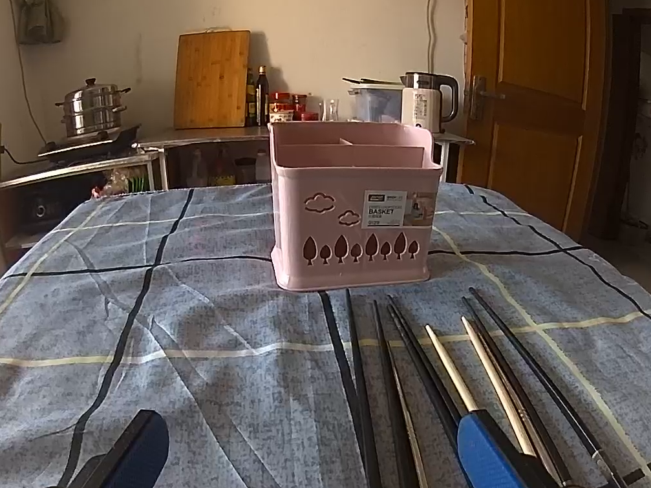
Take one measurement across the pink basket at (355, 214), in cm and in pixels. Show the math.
Real size ≈ 14.4 cm
Edges: (273, 207), (436, 205)
Size in pixels = sqrt((436 - 273)^2 + (207 - 205)^2) = 163 px
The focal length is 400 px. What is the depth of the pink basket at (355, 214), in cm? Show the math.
Depth = focal length * real size / size in pixels = 400 * 14.4 / 163 = 35.3 cm
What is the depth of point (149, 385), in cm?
23.7
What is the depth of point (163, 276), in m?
0.364
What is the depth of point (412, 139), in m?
0.373
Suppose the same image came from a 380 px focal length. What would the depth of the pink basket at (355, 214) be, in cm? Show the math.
Depth = focal length * real size / size in pixels = 380 * 14.4 / 163 = 33.6 cm
